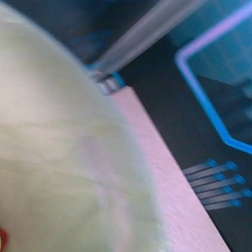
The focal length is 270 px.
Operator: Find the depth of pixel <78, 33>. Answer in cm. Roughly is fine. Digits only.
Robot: 39
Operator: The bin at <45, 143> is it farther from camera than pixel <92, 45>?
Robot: no
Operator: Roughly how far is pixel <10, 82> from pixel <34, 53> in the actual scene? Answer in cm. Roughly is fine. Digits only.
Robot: 4
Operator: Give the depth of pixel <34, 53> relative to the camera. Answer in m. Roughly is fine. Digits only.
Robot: 0.17
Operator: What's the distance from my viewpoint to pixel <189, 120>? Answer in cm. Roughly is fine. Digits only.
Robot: 60
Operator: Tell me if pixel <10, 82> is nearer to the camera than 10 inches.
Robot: yes
